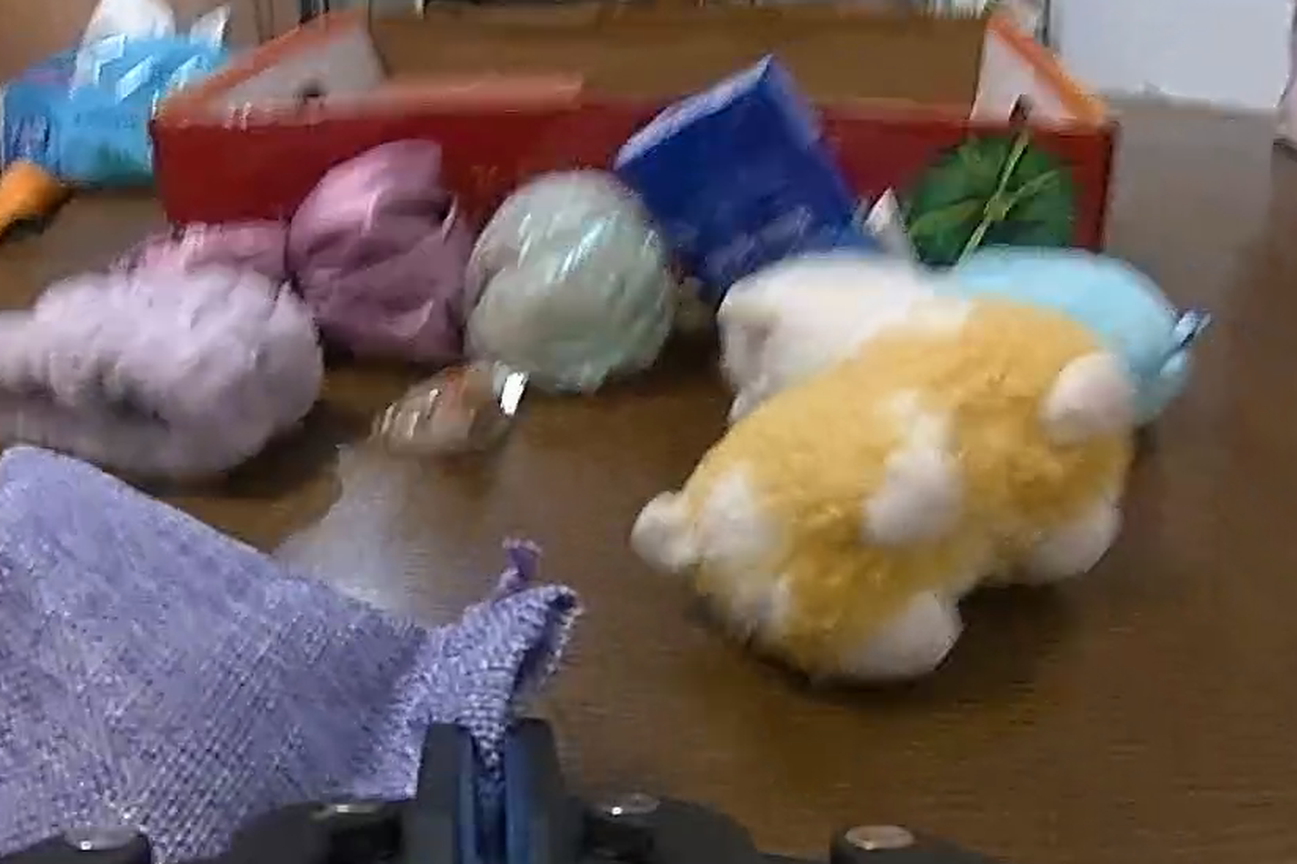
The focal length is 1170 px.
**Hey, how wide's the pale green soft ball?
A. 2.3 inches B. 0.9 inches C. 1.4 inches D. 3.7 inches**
A

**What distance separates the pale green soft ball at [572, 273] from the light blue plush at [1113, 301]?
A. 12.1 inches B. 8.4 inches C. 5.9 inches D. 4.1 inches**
C

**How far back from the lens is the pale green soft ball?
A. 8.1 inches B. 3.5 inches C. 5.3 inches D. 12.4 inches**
D

